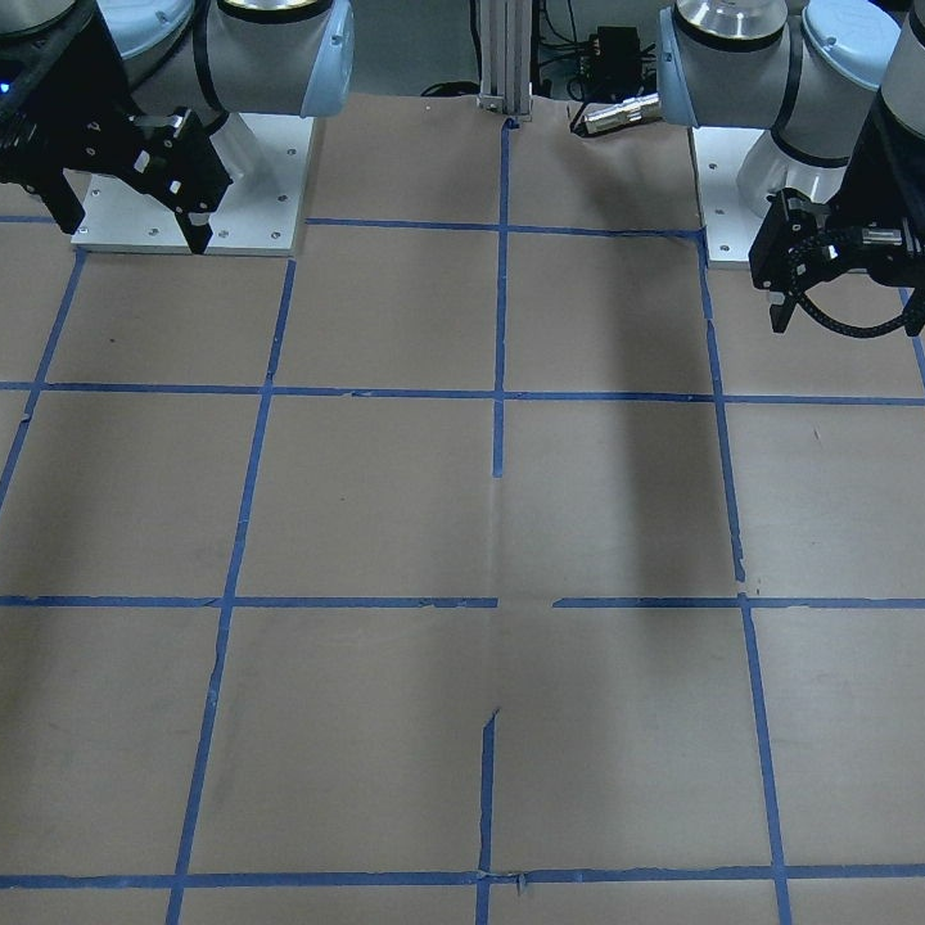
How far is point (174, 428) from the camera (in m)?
0.93
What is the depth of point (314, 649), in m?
0.83
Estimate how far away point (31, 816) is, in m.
0.74
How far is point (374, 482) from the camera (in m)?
0.91
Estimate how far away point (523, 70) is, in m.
1.14
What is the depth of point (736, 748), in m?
0.80
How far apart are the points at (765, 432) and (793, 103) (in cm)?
35.1
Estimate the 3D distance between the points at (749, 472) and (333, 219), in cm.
58.5
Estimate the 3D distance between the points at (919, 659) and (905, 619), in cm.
4.0
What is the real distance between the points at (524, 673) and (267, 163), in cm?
70.2
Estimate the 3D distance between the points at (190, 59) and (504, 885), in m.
0.84
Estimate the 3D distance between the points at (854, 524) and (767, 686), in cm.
19.9
